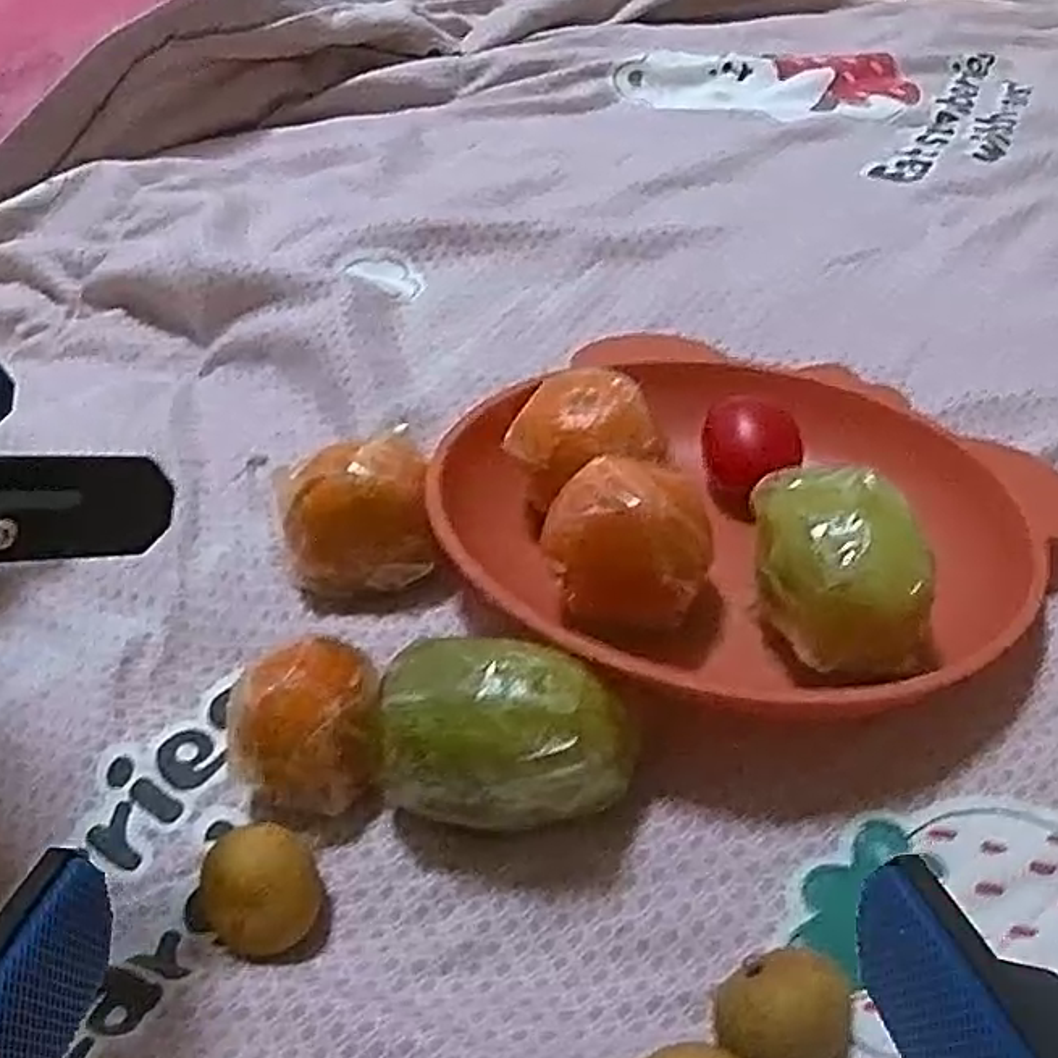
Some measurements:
### Which way, right or left in the image, would the red tomato at <748, 435> be shoved if the green fruit at <496, 734> were pushed straight into it?
Right

### In OpenGL-style texture coordinates with v = 0 at the bottom of the image, which has the greater v, the red tomato at <748, 435> or the green fruit at <496, 734>?
The red tomato

### Which way does the red tomato at <748, 435> travel if it's shoved outward, away from the photo's middle, right or left?
Right

### If the picture were mirrored top-to-bottom, would the red tomato at <748, 435> then sit nearer the bottom edge than the green fruit at <496, 734>?
Yes

